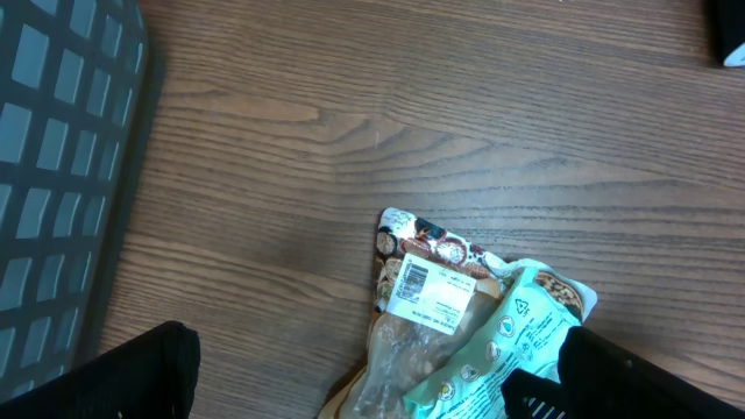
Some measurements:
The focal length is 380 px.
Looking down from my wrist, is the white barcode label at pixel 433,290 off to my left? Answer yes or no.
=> No
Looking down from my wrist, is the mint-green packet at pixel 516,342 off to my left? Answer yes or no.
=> No
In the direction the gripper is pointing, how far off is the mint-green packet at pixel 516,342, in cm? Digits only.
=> 10
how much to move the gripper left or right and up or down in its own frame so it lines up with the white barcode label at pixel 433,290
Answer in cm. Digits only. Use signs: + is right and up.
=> (4, -8)
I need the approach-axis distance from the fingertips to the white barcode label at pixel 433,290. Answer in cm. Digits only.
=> 12
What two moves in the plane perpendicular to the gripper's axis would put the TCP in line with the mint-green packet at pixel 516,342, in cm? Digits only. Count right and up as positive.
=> (9, -10)
